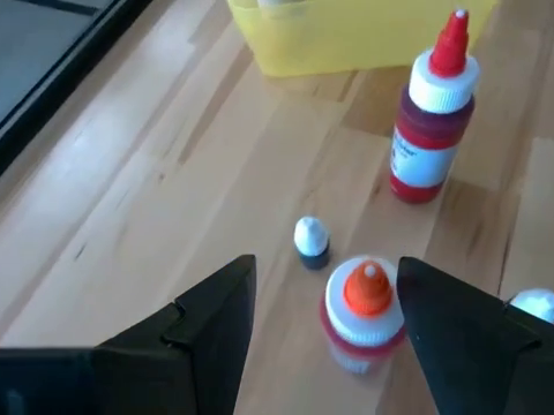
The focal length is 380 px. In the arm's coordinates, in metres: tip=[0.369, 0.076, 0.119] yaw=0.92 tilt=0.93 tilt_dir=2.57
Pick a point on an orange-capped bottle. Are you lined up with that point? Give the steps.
Orange-capped bottle: pixel (366, 302)
Where the gripper would land if lowered straight down: (336, 301)
Offset right in the image ≈ 0.010 m
Offset up in the image ≈ -0.004 m
Image right, in the arm's axes = (cos(yaw), sin(yaw)) = (cos(0.92), sin(0.92)) = (0.606, 0.796)
Image up, in the arm's axes = (-sin(yaw), cos(yaw)) = (-0.796, 0.606)
Move = offset right * image right + offset up * image up = 0.010 * (0.606, 0.796) + (-0.004) * (-0.796, 0.606) = (0.009, 0.006) m
New position = tip + move = (0.369, 0.076) + (0.009, 0.006) = (0.378, 0.082) m
Length of the move = sqrt(0.009^2 + 0.006^2) = 0.011 m
Lined up (within 0.02 m)? 0.011 < 0.02, so yes
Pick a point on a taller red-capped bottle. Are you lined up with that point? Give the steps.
Taller red-capped bottle: pixel (434, 110)
Where the gripper would land if lowered straight down: (336, 301)
Offset right in the image ≈ 0.050 m
Offset up in the image ≈ 0.086 m
Image right, in the arm's axes = (cos(yaw), sin(yaw)) = (cos(0.92), sin(0.92)) = (0.606, 0.796)
Image up, in the arm's axes = (-sin(yaw), cos(yaw)) = (-0.796, 0.606)
Move = offset right * image right + offset up * image up = 0.050 * (0.606, 0.796) + 0.086 * (-0.796, 0.606) = (-0.038, 0.092) m
New position = tip + move = (0.369, 0.076) + (-0.038, 0.092) = (0.331, 0.168) m
Length of the move = sqrt((-0.038)^2 + 0.092^2) = 0.100 m
Lined up (within 0.02 m)? 0.100 >= 0.02, so no
